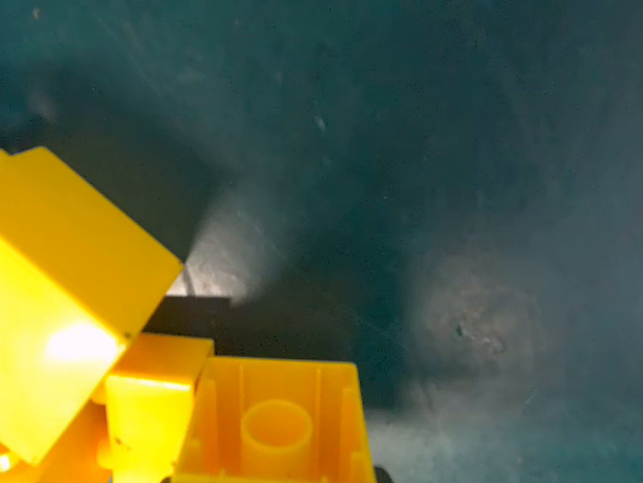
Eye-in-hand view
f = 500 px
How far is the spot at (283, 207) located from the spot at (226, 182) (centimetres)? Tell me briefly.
The distance is about 1.3 centimetres.

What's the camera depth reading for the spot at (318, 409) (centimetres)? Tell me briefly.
Depth: 9.8 centimetres.

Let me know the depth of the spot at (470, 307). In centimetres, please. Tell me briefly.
Somewhere near 11.2 centimetres.

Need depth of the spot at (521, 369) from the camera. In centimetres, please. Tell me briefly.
I'd estimate 11.6 centimetres.

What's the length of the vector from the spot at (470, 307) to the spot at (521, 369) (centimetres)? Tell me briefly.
Straight line: 1.8 centimetres.

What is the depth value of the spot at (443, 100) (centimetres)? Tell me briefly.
Maybe 9.9 centimetres.

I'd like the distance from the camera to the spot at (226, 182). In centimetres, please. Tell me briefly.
Its depth is about 10.3 centimetres.

